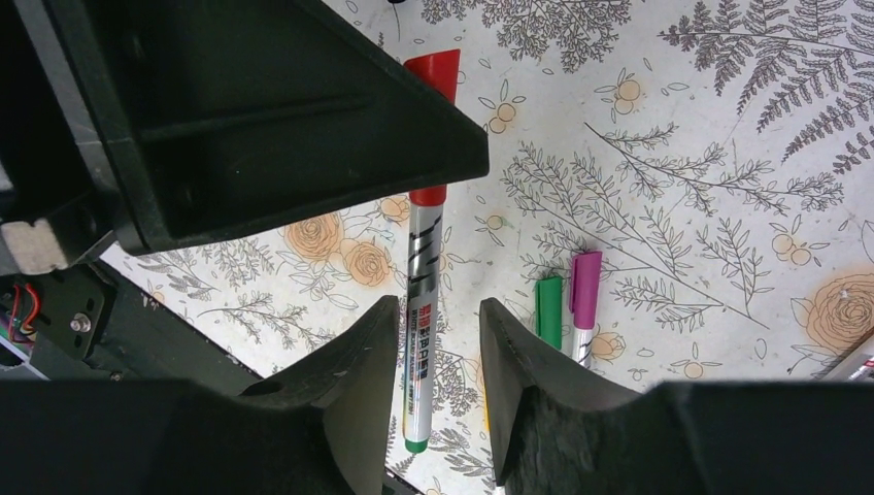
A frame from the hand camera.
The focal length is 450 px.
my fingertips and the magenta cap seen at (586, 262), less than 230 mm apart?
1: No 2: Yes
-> 2
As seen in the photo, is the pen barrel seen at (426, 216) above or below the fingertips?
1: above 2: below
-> 1
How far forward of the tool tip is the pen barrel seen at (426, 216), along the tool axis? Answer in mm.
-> 10 mm
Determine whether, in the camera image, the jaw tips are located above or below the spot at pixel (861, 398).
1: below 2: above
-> 2
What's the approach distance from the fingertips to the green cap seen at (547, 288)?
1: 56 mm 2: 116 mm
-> 1
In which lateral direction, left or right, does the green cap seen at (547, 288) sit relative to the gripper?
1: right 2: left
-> 1
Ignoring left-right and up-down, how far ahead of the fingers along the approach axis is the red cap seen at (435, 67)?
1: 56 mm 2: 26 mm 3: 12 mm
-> 2
